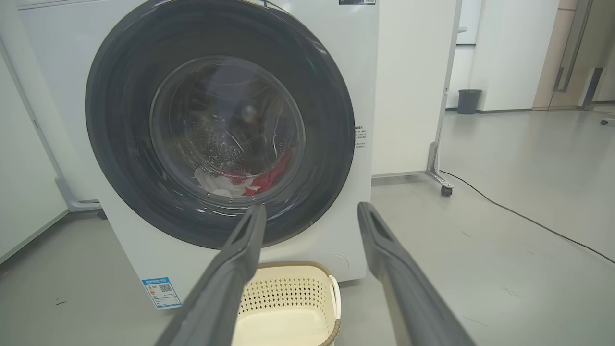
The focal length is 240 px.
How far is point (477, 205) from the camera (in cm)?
106.9
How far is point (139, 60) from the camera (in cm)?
36.9
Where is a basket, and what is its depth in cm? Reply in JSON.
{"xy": [291, 302], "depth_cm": 62.3}
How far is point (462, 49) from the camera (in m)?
2.740
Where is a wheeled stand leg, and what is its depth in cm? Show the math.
Pixel: (432, 172)
Endpoints: (429, 152), (446, 196)
Apparent span = sqrt((446 - 429)**2 + (196 - 152)**2) = 47 px
Real span ~ 24.7 cm
Distance from the camera = focal length * real span / apparent span = 240 * 24.7 / 47 = 126.1 cm
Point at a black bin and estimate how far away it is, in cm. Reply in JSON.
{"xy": [468, 94], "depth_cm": 284.2}
